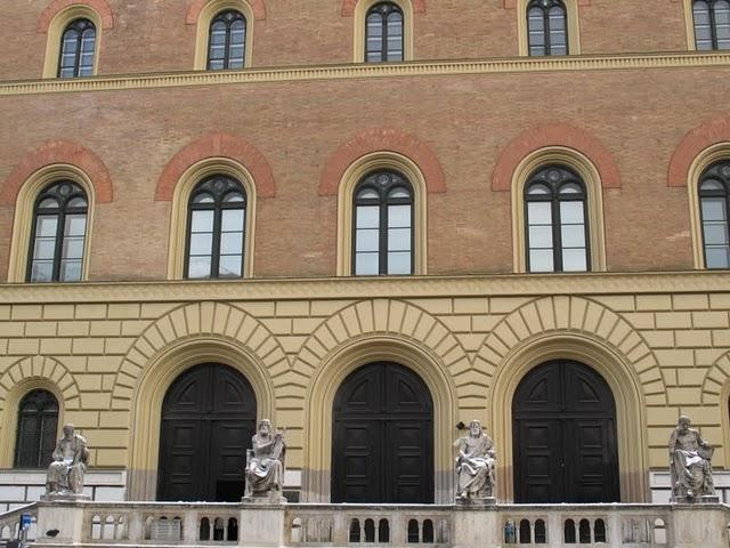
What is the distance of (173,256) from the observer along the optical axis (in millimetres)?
23891

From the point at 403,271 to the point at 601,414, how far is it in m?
5.61

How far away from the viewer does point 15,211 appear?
24625 mm

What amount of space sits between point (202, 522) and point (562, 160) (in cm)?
1168

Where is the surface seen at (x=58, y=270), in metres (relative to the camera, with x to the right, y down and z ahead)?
(-7.55, -0.10, 24.41)

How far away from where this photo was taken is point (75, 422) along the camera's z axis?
22.8 metres

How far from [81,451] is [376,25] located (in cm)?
1307

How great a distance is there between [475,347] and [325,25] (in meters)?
9.21

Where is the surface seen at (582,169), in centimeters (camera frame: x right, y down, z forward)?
(515, -247, 2347)

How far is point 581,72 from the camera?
23938mm

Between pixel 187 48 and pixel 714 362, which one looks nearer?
pixel 714 362

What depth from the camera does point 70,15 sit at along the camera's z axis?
1045 inches

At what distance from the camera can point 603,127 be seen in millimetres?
23500

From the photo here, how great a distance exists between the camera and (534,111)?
23766mm

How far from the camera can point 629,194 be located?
2292 cm

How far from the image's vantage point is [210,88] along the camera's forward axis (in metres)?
25.0

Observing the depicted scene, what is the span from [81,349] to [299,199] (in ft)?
20.5

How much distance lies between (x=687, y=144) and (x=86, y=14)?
15.9 metres

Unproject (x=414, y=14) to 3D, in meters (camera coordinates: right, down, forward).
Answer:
(1.26, -6.57, 25.08)
